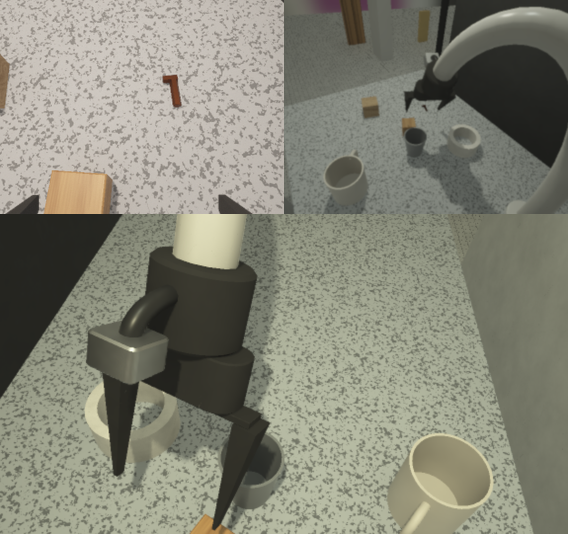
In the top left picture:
Prompt: Am I right that the hex key at column 173, row 89 is closer to the camera than the block at column 77, row 205, or not? (Y/N)
Response: N

Prompt: how far away is the surface at column 2, row 112 from the camera in this shot
Give it in cm.
Response: 27.8

Prompt: From the camera, how far is the surface at column 27, row 124? Give it in cm.
Response: 27.4

Prompt: Looking at this photo, what's the depth of the surface at column 233, row 135? Give it in cm.
Response: 27.0

